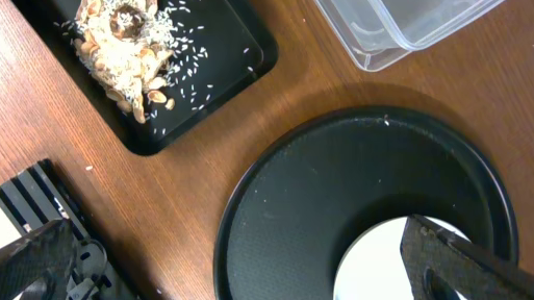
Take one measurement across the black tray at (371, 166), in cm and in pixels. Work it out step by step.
True size: about 33.2 cm
Opposite edges: (219, 229), (495, 173)
Size in pixels = sqrt((495 - 219)^2 + (229 - 173)^2) = 282 px
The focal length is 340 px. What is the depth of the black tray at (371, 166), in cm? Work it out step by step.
Distance = focal length * true size / size in pixels = 340 * 33.2 / 282 = 40.0 cm
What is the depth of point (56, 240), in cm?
8.7
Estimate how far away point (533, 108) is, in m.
0.417
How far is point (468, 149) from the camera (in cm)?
39.5
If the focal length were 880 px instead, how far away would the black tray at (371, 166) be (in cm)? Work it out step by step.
Distance = focal length * true size / size in pixels = 880 * 33.2 / 282 = 103.6 cm
